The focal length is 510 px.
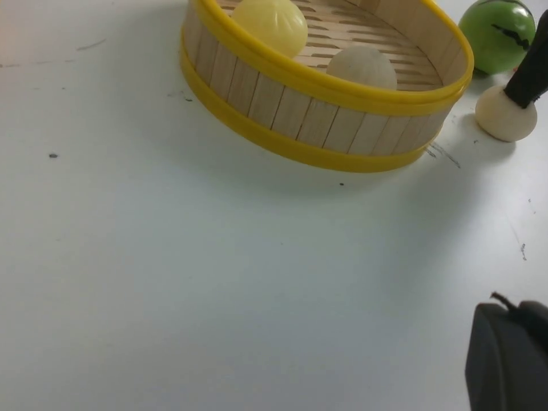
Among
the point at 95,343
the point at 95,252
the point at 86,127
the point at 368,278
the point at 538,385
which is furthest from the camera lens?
the point at 86,127

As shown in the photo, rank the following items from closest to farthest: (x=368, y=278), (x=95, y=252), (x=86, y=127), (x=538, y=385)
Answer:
(x=538, y=385) → (x=95, y=252) → (x=368, y=278) → (x=86, y=127)

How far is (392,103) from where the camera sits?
12.89 inches

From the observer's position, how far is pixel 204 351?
0.801 feet

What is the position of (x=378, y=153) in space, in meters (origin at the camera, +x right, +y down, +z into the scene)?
(0.074, -0.037, 0.361)

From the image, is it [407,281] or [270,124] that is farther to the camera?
[270,124]

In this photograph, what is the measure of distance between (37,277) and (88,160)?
8.3 cm

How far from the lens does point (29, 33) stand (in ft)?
1.221

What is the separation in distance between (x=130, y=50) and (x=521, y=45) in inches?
13.80

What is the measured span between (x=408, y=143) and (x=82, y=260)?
0.229 metres

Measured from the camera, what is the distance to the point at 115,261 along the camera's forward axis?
266 mm

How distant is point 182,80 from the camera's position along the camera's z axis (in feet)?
1.262

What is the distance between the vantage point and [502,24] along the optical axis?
1.552 ft

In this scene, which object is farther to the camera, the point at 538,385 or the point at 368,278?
the point at 368,278

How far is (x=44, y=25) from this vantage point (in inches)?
15.09

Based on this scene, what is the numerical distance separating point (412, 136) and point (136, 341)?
23.2 cm

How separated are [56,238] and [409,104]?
22.3cm

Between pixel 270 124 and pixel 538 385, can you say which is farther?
pixel 270 124

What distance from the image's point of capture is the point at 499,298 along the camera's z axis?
1.003 ft

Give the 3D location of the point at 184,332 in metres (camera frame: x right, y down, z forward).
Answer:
(-0.042, 0.060, 0.248)

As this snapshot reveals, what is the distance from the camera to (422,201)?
364 mm

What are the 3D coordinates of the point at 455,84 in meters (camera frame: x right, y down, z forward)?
(0.130, -0.087, 0.363)

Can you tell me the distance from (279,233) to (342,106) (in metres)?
0.091
